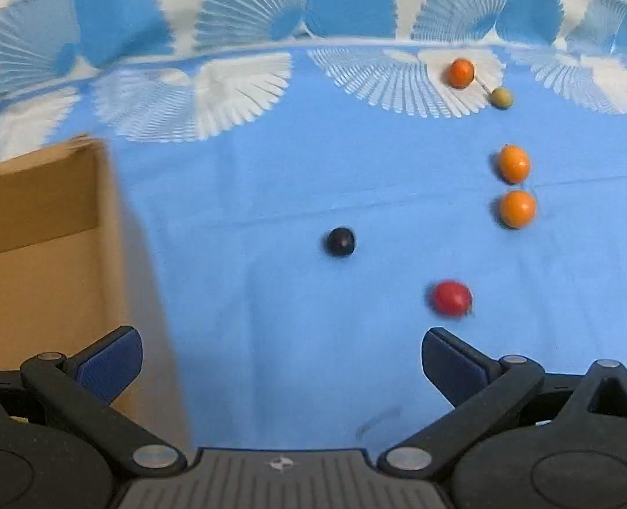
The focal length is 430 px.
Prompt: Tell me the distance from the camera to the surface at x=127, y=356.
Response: 12.2 centimeters

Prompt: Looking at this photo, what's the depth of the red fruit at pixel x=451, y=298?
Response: 34.0 centimeters

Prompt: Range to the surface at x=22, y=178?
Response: 27.6 centimeters

